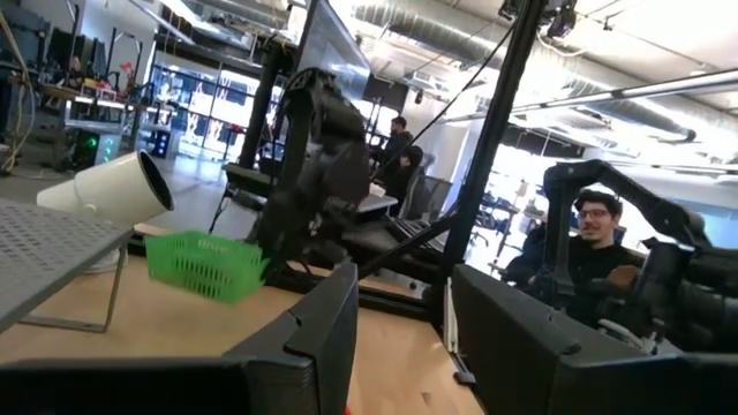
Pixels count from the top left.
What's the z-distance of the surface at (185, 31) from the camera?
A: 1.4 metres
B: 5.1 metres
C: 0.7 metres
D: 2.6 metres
B
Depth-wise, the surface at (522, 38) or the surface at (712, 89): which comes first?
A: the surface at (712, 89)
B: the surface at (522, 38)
B
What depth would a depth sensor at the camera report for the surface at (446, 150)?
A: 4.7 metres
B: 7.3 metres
A
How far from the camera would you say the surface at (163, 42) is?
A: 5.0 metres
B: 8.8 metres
A
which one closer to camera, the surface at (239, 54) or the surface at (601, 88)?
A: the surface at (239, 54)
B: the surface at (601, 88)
B
